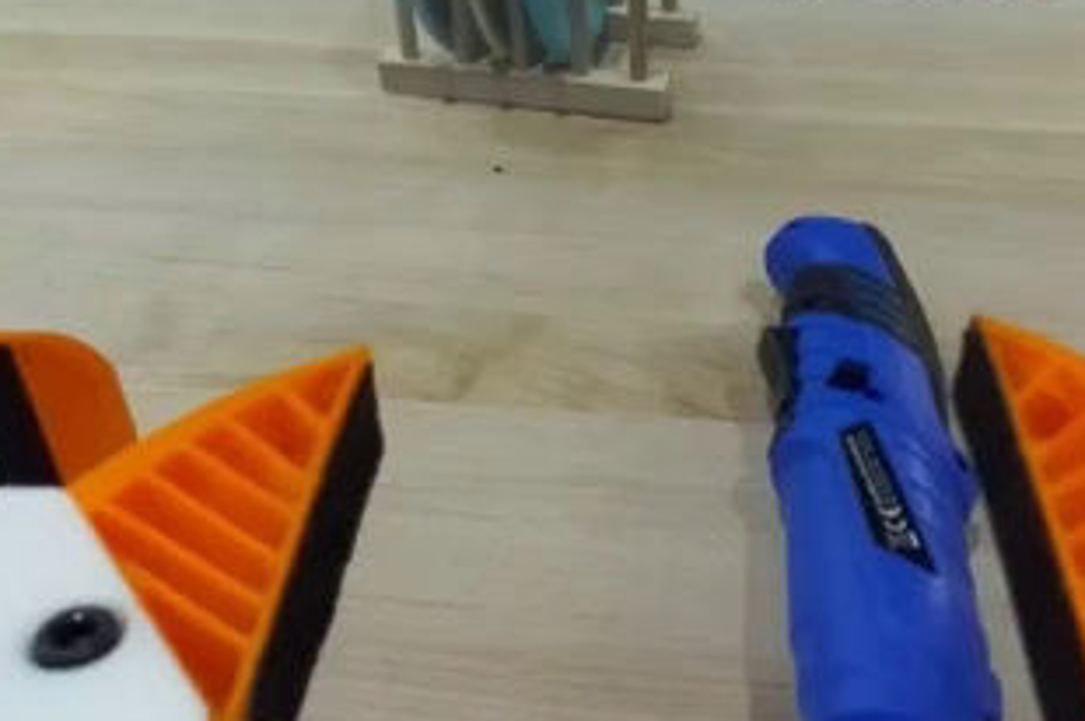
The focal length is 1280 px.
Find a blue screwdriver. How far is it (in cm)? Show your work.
Location: (862, 460)
Edge pixels: (788, 571), (962, 550)
Size in the image = √((962 − 788)² + (571 − 550)²) = 175 px
True size ≈ 4.3 cm
Distance = focal length × true size / size in the image = 1280 × 4.3 / 175 = 31.5 cm
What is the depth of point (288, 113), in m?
0.55
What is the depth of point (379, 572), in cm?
35.8
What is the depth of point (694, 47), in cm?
59.4
